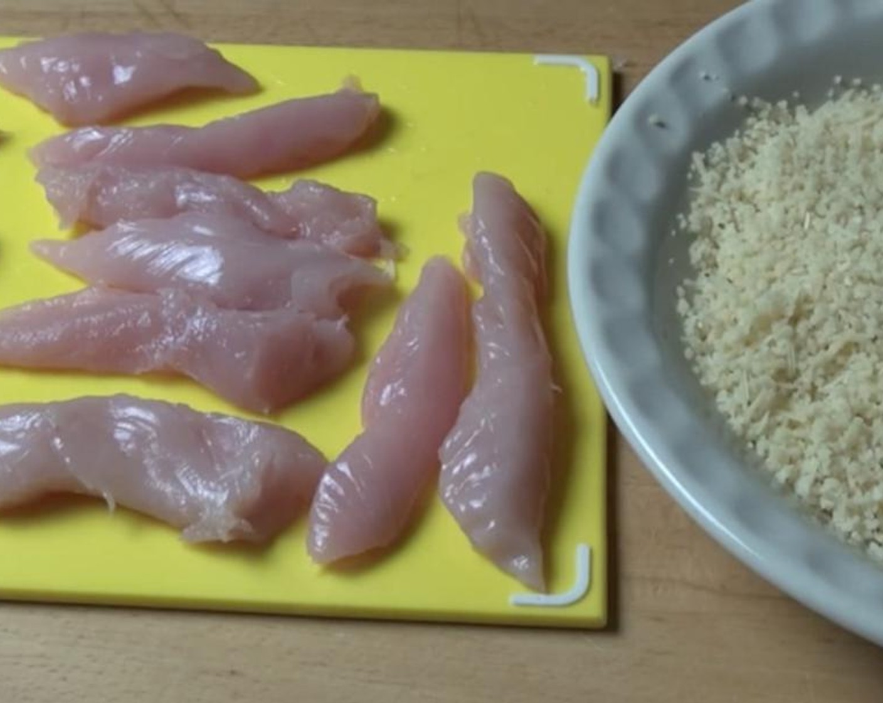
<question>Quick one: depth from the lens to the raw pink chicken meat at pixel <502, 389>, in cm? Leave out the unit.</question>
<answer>73.0</answer>
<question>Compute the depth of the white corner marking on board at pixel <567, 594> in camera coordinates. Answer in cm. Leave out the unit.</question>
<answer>70.2</answer>
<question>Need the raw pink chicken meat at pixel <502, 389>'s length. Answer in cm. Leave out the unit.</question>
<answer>13.6</answer>
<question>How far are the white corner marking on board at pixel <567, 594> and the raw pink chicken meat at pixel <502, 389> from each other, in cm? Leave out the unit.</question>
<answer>7.7</answer>
